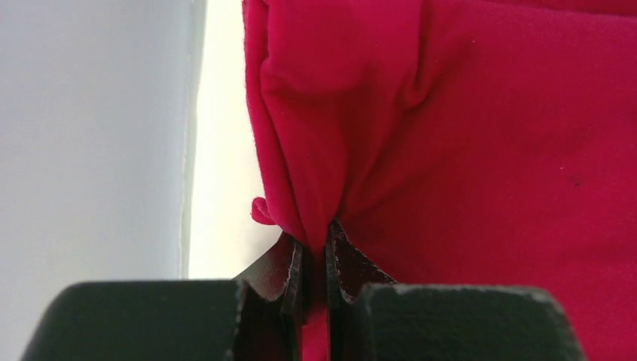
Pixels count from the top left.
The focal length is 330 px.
what depth is the red t-shirt at (465, 150) at
Report lengths in inches.
5.6 inches.
what depth is point (450, 93) at
Report lengths in inches.
5.5 inches.
what depth is point (228, 173) at
Report lengths in inches.
9.5 inches.
what depth is point (330, 120) at
Report lengths in inches.
5.0 inches.
what depth is point (453, 209) at
Report lengths in inches.
5.8 inches.
what depth is point (294, 101) at
Report lengths in inches.
4.7 inches.
Is point (253, 277) located more distant from the camera compared to point (463, 213)? True or false?
False.
